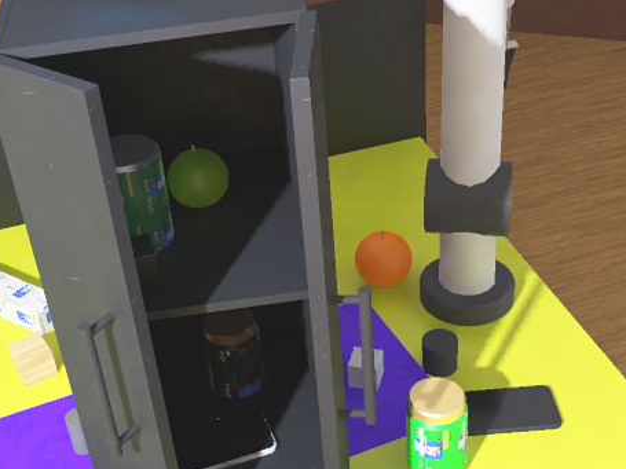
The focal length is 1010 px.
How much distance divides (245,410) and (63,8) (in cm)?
58.3

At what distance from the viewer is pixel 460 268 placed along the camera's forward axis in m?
1.34

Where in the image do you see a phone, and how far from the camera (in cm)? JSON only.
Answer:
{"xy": [512, 410], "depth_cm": 122.3}

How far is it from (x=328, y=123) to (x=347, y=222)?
21.8 cm

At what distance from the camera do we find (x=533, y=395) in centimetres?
124.2

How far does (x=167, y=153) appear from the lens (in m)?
1.19

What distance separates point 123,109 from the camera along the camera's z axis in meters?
1.15

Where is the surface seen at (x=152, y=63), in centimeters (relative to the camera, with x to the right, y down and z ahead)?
(-18.1, -19.2, 112.6)

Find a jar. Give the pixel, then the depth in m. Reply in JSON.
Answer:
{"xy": [233, 352], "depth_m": 1.215}

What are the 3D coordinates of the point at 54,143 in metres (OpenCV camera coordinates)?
(-0.202, -0.071, 0.780)

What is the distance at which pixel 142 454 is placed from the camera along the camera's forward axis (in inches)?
37.91

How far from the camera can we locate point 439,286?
1.39 metres

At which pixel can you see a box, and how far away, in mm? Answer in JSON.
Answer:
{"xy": [0, 295], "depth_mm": 1429}

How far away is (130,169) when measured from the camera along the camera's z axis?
976mm

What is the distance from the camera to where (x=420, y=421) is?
3.607ft
